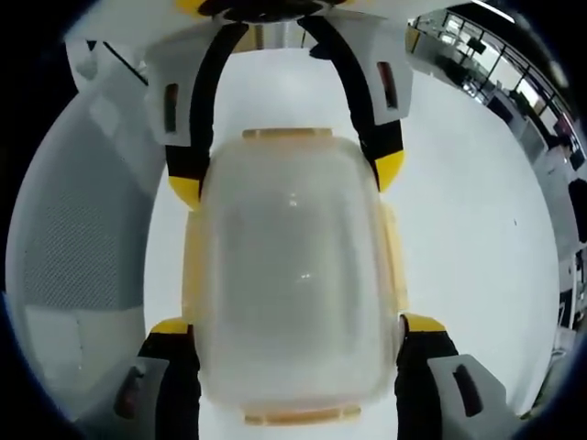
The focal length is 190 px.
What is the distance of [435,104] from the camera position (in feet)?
0.942

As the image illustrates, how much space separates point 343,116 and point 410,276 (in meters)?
0.217

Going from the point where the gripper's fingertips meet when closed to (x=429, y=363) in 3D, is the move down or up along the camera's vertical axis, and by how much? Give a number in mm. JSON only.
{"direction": "down", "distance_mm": 19}

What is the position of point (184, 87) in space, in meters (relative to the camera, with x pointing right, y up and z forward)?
(-0.046, 0.057, 0.055)

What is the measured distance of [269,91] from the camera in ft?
0.822

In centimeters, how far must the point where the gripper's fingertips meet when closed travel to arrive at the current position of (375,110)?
12.4

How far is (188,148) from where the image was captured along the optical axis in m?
0.084

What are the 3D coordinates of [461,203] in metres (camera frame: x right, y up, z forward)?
(0.228, 0.031, 0.196)

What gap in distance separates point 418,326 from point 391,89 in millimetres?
144

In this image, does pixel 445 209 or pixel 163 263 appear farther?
pixel 445 209

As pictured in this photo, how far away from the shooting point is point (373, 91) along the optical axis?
0.064m

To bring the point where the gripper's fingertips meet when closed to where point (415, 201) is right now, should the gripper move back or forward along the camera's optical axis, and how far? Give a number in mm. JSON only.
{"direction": "forward", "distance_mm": 64}

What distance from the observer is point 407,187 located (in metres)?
0.197

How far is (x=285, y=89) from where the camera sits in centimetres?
25.4

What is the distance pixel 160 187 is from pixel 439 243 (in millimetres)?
329

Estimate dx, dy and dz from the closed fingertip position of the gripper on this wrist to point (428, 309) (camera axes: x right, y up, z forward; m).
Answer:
(0.123, -0.030, 0.023)

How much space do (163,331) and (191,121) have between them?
0.123 metres

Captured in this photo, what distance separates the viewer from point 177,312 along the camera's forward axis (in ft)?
0.476

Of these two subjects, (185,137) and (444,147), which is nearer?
(185,137)

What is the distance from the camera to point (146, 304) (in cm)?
14.3

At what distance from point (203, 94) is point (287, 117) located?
0.181m

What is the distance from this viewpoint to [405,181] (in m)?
0.200

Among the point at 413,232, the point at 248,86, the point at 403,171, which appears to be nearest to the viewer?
the point at 413,232

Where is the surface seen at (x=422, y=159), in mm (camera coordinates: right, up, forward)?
(172, 93, 216)

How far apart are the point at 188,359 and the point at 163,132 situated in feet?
0.395

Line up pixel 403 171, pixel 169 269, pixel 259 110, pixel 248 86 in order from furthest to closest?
1. pixel 248 86
2. pixel 259 110
3. pixel 403 171
4. pixel 169 269

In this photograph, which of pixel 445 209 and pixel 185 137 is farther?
pixel 445 209
